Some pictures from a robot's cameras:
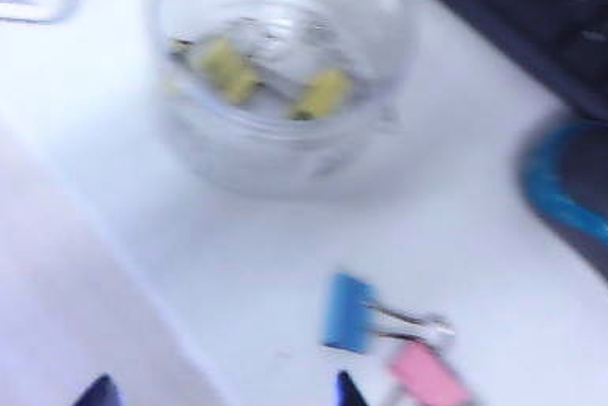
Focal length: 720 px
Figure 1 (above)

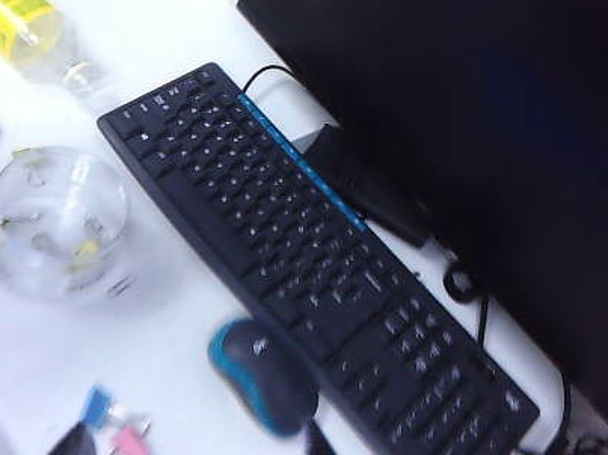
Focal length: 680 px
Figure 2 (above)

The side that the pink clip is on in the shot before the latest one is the right.
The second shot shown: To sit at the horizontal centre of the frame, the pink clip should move right.
